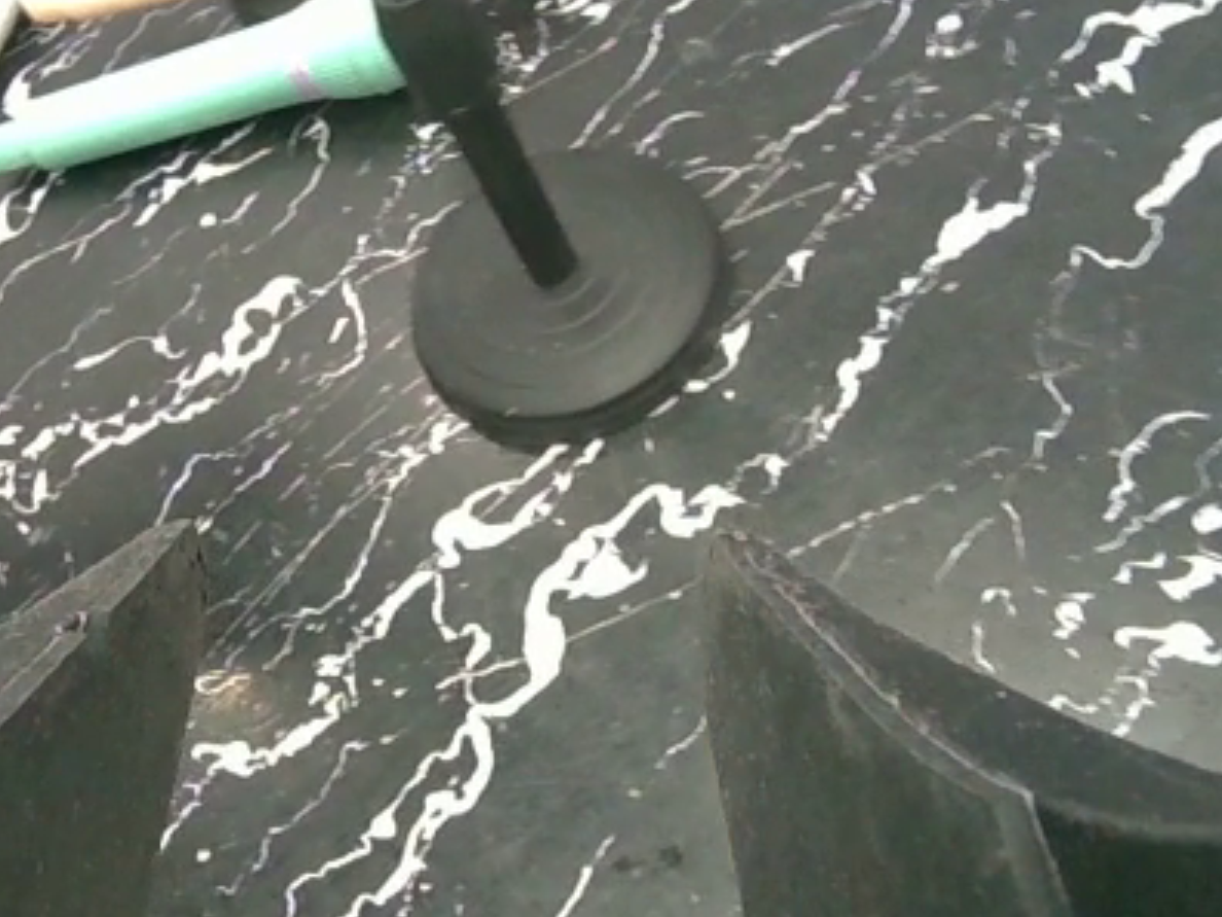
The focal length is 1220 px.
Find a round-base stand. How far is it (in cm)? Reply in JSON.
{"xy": [550, 365], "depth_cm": 38.6}
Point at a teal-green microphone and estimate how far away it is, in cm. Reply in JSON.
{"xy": [316, 54], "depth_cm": 46.9}
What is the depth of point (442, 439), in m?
0.407
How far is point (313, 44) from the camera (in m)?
0.469
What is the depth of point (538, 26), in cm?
48.1
